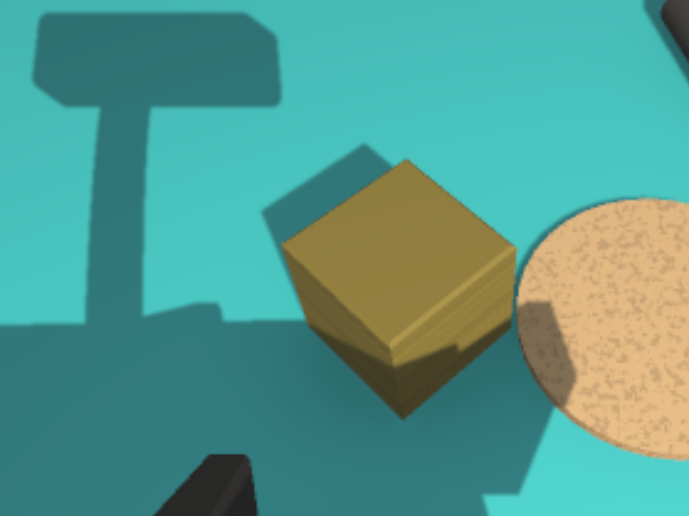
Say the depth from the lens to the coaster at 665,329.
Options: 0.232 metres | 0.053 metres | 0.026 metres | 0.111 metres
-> 0.232 metres
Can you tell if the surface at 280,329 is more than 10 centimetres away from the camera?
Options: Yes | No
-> Yes
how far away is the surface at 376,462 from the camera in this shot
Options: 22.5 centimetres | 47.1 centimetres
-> 22.5 centimetres
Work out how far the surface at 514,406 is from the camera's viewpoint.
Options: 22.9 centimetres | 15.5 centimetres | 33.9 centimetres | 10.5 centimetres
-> 22.9 centimetres
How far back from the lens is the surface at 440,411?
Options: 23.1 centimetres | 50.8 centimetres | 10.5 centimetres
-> 23.1 centimetres
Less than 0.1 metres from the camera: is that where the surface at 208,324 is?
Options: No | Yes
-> No
